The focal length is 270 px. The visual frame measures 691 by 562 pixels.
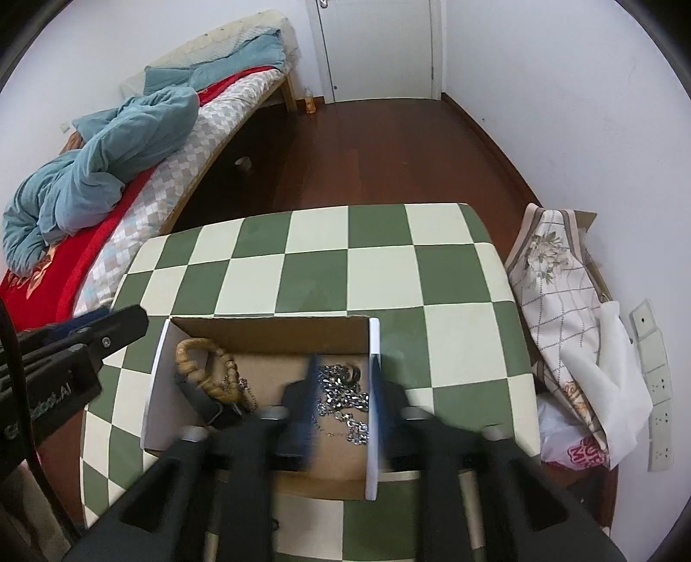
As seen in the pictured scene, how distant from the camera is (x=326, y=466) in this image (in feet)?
0.63

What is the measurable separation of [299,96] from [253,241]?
206.5 centimetres

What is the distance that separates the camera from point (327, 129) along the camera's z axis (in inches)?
58.06

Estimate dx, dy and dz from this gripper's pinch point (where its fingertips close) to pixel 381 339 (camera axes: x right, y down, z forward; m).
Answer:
(0.034, 0.007, 0.119)

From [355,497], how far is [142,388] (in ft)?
0.92

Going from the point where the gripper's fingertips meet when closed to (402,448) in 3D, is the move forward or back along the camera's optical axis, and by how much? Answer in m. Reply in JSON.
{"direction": "back", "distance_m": 0.064}

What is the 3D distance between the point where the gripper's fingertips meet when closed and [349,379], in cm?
10.6

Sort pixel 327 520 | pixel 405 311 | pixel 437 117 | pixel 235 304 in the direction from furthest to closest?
1. pixel 437 117
2. pixel 235 304
3. pixel 405 311
4. pixel 327 520

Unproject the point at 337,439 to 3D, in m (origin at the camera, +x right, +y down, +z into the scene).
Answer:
(-0.005, 0.124, 0.203)

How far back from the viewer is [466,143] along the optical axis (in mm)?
1258

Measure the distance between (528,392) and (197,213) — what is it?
56.01 inches

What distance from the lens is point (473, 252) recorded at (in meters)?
0.29

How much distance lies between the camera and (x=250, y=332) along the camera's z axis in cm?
21.3

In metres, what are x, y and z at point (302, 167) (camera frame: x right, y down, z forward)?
(-0.209, -0.648, 1.244)

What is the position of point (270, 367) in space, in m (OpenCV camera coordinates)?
(-0.071, 0.071, 0.244)

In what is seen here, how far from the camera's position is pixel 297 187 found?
1.15 meters

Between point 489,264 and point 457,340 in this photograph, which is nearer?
point 457,340

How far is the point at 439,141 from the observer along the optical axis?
50.38 inches

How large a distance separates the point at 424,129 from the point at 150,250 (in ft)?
5.28

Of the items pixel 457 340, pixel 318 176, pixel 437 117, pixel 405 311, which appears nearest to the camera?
pixel 457 340

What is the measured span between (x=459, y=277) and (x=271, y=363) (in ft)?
0.71

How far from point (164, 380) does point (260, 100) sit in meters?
1.34

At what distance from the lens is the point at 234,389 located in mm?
209

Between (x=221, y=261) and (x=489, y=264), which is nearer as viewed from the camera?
(x=489, y=264)

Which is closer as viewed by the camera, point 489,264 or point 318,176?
point 489,264

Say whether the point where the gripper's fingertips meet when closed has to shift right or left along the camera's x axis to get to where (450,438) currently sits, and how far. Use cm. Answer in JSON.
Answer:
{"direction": "right", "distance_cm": 2.8}

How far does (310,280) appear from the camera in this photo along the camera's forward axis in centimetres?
29.3
